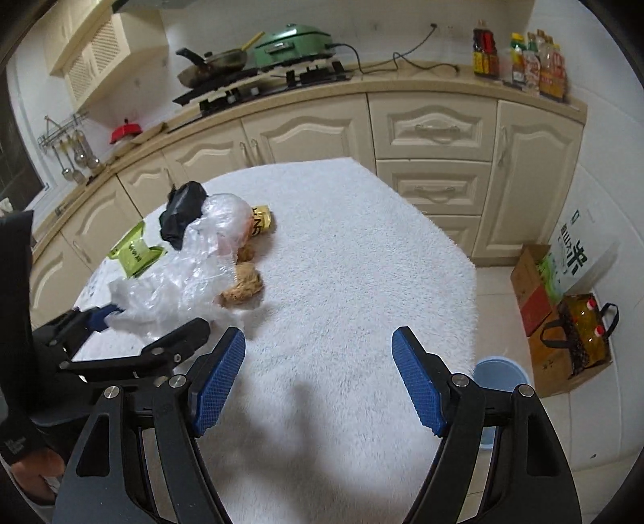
how far away is pixel x=336, y=392 from the camera in this shot
In inches, please. Reply in plain English.
The camera is 5.4in from pixel x=336, y=392.
Pick the nearer of pixel x=496, y=383 and pixel x=368, y=412. Reply in plain English.
Pixel x=368, y=412.
Next, the distance between pixel x=308, y=103 and pixel x=336, y=392. In inches, please. Reply in plain English.
Somewhere around 27.7in.
Report the depth value at pixel x=308, y=103. In inches, please. Reply in plain English.
About 23.5in from the camera.
Please estimate how far pixel x=222, y=139 lies from pixel x=400, y=379. In inches, please. Reply in plain English.
Around 32.9in.
